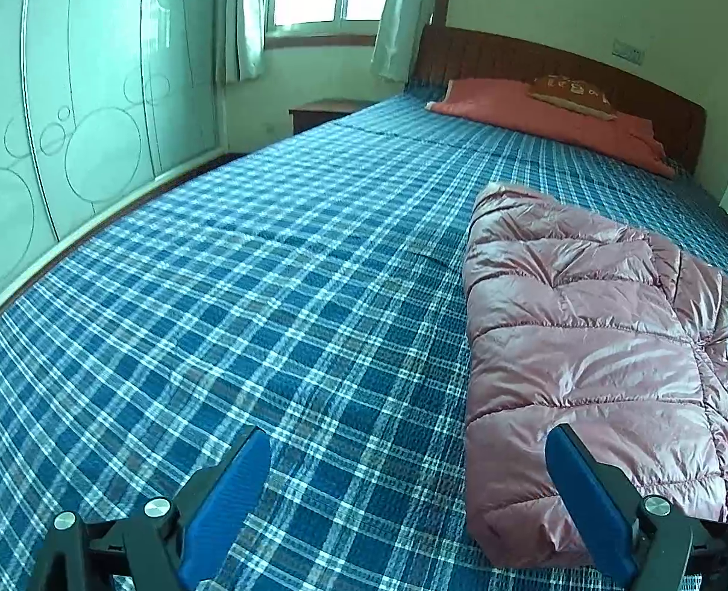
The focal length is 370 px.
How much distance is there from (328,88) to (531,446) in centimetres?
216.6

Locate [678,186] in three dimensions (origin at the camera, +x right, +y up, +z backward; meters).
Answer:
(1.132, 0.448, -0.964)

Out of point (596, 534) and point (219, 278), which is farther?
point (219, 278)

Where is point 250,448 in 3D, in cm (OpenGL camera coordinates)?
(-3.5, -4.4, -9.9)

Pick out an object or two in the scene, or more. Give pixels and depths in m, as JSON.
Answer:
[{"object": "nightstand", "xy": [324, 110], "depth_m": 1.640}, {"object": "small patterned cushion", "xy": [575, 89], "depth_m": 1.120}, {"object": "shiny pink puffer jacket", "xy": [596, 351], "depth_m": 0.201}, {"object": "blue plaid bed", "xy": [241, 302], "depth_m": 0.341}]

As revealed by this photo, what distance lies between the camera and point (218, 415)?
0.25 metres

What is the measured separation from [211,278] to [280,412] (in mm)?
185

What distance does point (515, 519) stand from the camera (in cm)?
14.0

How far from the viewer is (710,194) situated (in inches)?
41.10

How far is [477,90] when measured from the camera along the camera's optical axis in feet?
4.42

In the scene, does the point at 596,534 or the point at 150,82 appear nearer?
the point at 596,534

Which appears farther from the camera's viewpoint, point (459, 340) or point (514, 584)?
point (459, 340)

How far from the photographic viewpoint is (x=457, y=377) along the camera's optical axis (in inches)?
11.22

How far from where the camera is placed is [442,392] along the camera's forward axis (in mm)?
272

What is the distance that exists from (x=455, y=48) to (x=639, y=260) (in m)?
1.71

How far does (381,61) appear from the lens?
1532 millimetres

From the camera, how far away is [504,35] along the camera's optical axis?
1404 millimetres

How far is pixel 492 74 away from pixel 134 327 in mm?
1787
